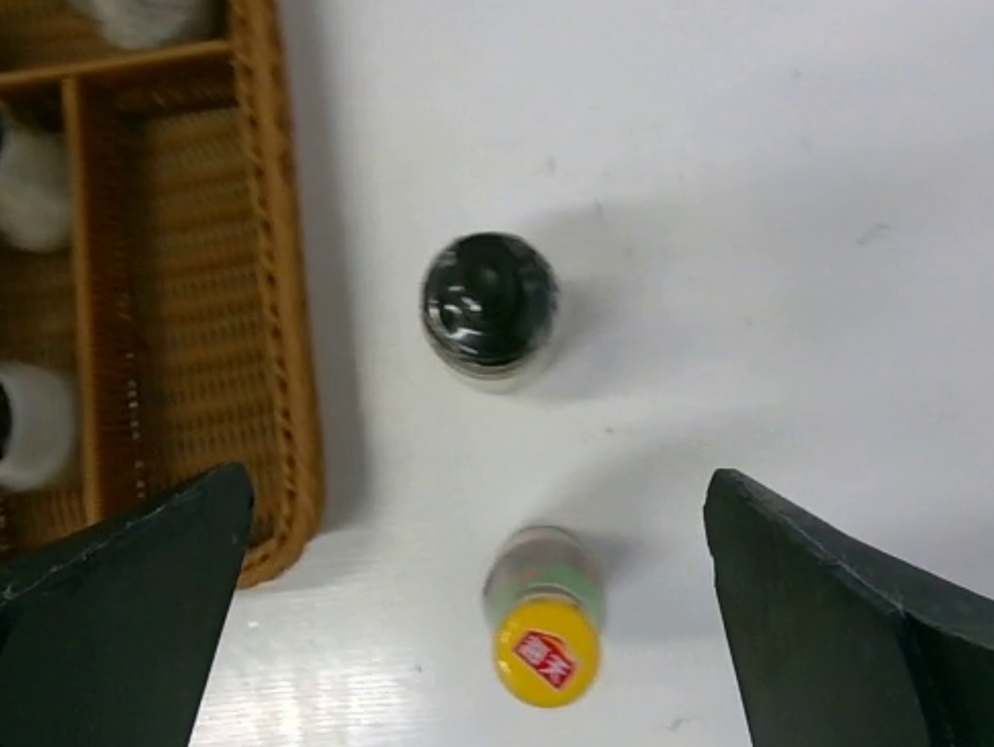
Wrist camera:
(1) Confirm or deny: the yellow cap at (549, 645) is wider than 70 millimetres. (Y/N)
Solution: N.
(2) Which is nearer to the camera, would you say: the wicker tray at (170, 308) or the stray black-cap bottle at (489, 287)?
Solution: stray black-cap bottle
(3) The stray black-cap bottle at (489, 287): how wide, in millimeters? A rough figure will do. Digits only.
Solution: 55
